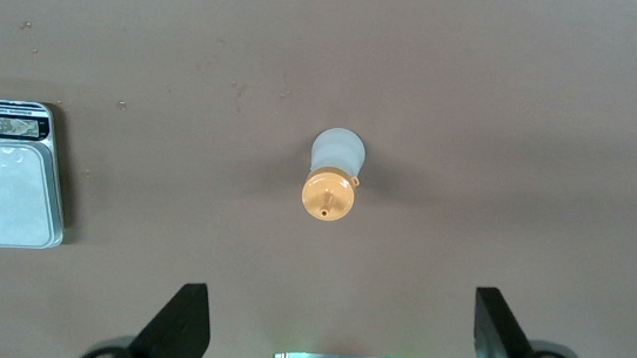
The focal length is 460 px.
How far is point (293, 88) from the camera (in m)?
0.592
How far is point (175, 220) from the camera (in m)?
0.637
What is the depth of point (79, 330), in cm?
67.9
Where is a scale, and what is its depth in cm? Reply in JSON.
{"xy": [28, 200], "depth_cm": 58.7}
